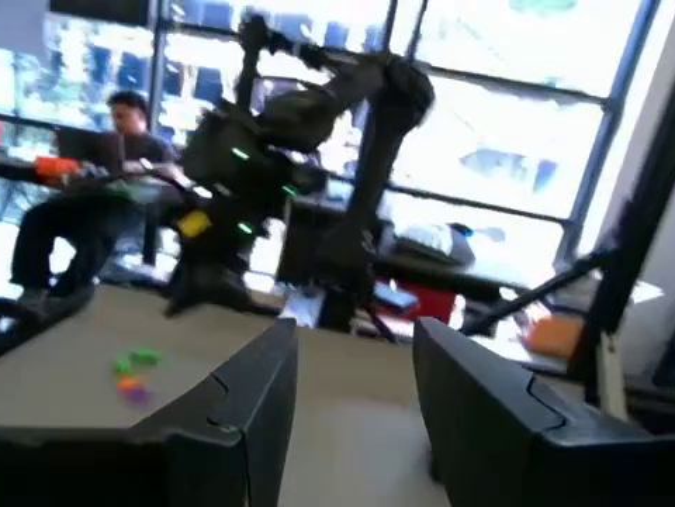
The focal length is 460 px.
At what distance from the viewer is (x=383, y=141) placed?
2.090 feet

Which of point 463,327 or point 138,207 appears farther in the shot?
point 138,207

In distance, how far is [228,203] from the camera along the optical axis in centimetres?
42.8

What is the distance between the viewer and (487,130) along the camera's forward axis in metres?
3.325

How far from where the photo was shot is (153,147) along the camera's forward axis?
8.285ft

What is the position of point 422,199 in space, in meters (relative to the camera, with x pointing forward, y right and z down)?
(3.469, 0.626, -0.403)

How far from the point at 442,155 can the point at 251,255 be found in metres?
3.120

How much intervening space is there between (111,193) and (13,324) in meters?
1.488

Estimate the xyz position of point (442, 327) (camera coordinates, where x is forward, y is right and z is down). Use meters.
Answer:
(0.096, 0.021, 0.015)

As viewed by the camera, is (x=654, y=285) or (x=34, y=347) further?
(x=654, y=285)

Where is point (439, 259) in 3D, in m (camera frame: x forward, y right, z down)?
(1.118, 0.242, 0.016)

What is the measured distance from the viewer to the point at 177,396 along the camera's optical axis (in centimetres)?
50.0

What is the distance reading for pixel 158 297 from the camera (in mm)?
682

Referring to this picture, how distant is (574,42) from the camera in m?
3.138

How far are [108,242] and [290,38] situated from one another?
1664mm

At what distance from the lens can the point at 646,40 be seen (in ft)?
10.104

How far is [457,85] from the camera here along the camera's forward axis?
3261 millimetres

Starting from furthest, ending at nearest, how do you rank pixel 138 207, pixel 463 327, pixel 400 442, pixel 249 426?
pixel 138 207 > pixel 463 327 > pixel 400 442 > pixel 249 426

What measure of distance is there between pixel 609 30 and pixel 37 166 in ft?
11.398

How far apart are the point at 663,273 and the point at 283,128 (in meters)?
3.376

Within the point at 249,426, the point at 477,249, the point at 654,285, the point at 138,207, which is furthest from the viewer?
the point at 654,285

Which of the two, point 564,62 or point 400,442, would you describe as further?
point 564,62

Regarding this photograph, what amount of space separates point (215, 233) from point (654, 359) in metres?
3.432
